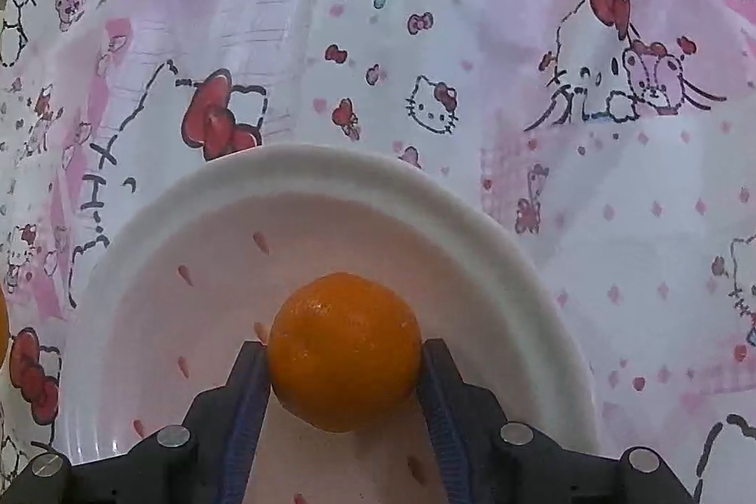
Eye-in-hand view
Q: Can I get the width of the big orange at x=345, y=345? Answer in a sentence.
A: I'd estimate 1.5 in.
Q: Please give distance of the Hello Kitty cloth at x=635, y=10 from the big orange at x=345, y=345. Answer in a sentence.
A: My estimate is 5.7 in.
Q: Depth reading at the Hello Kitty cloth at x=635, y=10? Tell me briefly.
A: Looks like 4.4 in.
